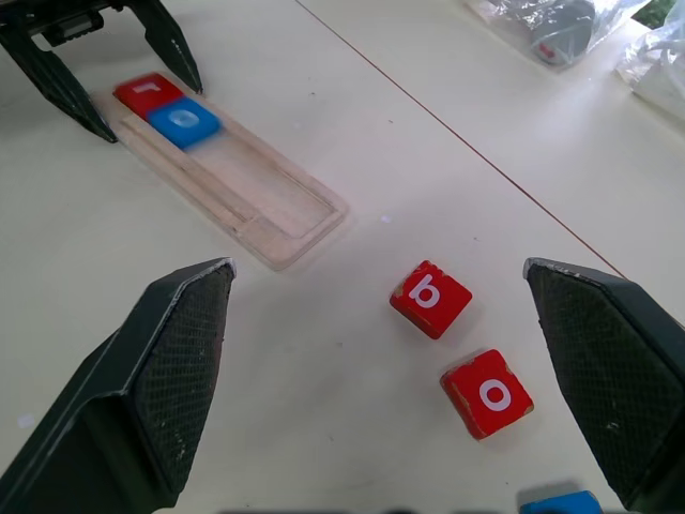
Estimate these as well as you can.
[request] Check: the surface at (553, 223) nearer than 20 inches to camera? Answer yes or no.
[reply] Yes.
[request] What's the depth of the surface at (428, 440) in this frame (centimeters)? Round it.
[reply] About 17 centimeters.
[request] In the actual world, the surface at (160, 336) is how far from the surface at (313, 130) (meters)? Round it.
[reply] About 0.22 meters.
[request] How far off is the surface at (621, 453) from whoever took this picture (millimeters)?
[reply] About 68 millimeters.
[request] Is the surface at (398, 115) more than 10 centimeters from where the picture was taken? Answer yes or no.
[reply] Yes.
